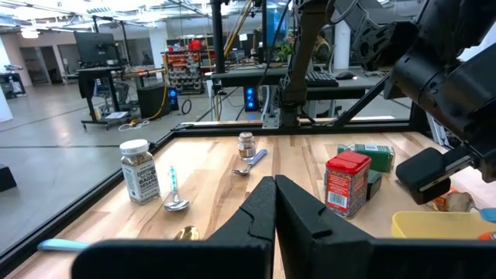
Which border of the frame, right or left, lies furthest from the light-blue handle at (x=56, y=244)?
right
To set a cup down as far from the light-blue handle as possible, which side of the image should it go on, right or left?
right
